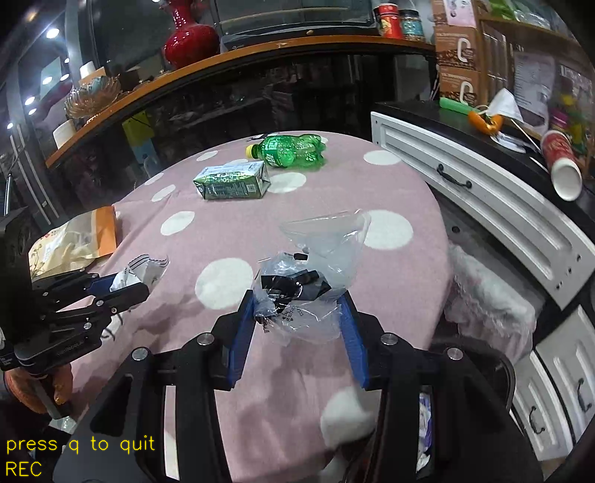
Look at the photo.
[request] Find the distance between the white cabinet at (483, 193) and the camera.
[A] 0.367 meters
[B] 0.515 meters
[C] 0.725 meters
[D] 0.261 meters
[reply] [A] 0.367 meters
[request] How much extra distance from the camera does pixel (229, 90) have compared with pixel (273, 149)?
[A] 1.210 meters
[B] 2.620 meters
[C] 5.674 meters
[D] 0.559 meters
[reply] [A] 1.210 meters
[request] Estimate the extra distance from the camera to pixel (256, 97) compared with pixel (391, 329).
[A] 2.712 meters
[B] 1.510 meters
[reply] [B] 1.510 meters
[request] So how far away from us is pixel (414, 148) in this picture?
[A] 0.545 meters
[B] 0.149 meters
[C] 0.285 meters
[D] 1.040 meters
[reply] [A] 0.545 meters
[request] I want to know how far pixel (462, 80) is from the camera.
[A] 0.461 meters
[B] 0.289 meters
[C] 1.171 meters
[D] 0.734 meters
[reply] [A] 0.461 meters
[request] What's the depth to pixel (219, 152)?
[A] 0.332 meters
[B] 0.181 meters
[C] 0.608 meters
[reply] [C] 0.608 meters
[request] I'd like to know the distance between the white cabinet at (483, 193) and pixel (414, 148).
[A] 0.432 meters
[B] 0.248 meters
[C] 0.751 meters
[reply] [B] 0.248 meters
